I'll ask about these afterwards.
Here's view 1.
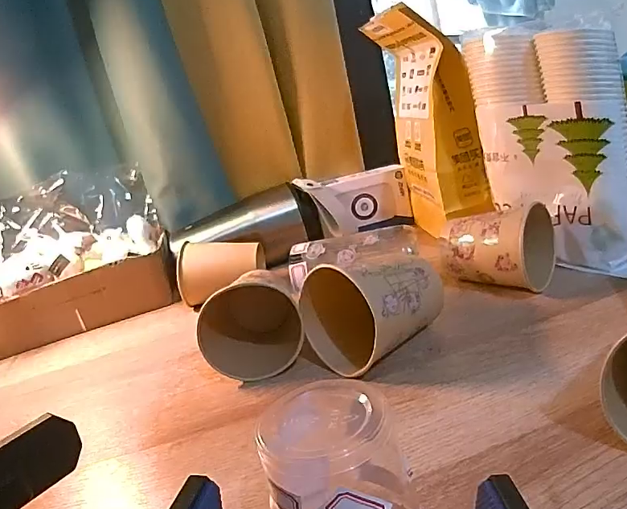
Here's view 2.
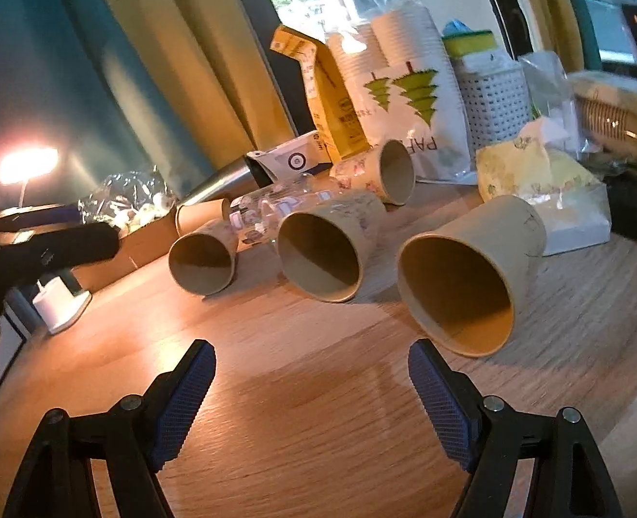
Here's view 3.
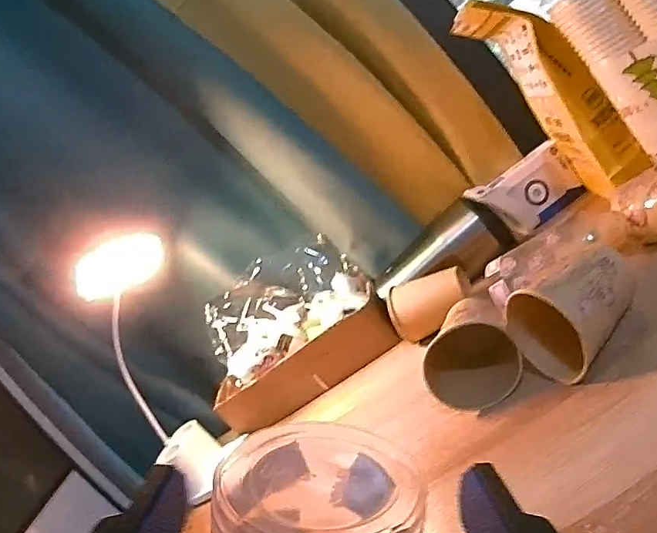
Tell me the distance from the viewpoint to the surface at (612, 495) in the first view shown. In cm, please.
approx. 16.9 centimeters
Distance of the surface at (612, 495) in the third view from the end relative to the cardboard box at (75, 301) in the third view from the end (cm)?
approx. 52.8 centimeters
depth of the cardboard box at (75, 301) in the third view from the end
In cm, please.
approx. 51.1 centimeters
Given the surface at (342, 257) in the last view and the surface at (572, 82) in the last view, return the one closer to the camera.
the surface at (572, 82) in the last view
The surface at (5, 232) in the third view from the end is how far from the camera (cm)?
approx. 53.1 centimeters
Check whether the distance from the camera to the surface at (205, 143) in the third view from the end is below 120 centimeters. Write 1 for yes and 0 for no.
1
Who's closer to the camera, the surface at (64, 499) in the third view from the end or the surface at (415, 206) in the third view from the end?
the surface at (64, 499) in the third view from the end
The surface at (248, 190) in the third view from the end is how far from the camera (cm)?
approx. 60.1 centimeters
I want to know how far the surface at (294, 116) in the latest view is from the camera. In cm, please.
approx. 53.7 centimeters
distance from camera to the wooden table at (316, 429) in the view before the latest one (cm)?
approx. 14.2 centimeters
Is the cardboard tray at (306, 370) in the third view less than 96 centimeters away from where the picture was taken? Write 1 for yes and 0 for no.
1
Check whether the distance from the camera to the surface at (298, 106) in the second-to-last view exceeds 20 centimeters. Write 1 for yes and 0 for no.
1
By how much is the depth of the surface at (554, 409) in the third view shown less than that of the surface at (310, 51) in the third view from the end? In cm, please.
27.4 centimeters
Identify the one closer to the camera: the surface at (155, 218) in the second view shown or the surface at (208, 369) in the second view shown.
the surface at (208, 369) in the second view shown
